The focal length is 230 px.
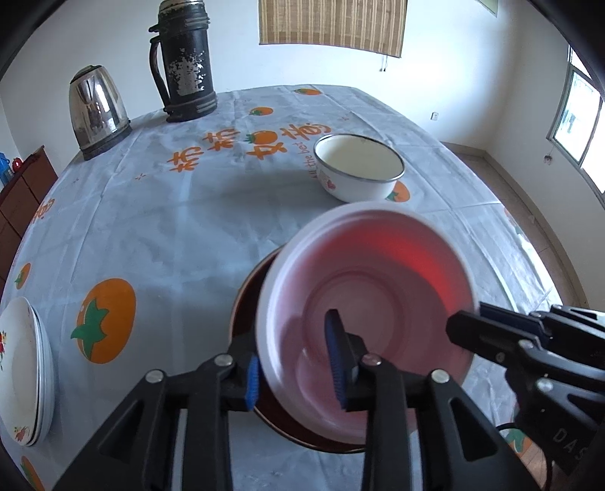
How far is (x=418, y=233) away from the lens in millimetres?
115

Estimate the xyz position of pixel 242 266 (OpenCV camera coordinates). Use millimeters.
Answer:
(-47, 7, 202)

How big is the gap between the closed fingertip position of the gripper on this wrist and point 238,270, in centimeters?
8.9

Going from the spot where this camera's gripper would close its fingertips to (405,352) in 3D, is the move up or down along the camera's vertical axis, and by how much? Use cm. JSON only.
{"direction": "down", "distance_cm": 2.6}

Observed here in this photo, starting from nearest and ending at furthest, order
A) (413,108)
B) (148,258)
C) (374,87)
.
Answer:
(148,258) < (374,87) < (413,108)

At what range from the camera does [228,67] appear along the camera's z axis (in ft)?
3.905

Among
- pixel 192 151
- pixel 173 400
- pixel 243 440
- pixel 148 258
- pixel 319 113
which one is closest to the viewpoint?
pixel 173 400

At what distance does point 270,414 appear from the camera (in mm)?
89

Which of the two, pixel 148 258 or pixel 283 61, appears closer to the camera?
pixel 148 258

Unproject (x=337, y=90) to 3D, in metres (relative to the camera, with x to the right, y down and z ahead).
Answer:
(0.135, -0.540, 0.588)

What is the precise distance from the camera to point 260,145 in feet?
1.085

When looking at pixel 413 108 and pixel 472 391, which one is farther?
pixel 413 108

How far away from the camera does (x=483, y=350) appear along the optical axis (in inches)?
2.90

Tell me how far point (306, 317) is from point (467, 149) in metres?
3.370

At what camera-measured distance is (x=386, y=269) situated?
0.449 feet

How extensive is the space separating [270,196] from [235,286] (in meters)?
0.118

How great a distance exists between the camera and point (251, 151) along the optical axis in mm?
318

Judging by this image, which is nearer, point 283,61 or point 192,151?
point 192,151

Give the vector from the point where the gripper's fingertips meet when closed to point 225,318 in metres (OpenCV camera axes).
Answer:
(-0.055, 0.013, 0.043)

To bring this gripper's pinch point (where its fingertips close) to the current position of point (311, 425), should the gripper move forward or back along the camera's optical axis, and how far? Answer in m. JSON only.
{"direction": "back", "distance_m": 0.055}

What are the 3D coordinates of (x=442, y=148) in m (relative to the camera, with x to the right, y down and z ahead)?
(0.312, -0.234, 0.380)

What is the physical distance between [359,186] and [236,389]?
204 millimetres

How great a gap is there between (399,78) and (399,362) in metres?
2.301

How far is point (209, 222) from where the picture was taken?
0.233m

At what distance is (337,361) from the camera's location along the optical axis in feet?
0.264

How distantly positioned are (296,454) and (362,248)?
0.145 meters

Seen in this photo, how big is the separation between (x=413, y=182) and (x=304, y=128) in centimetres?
21.7
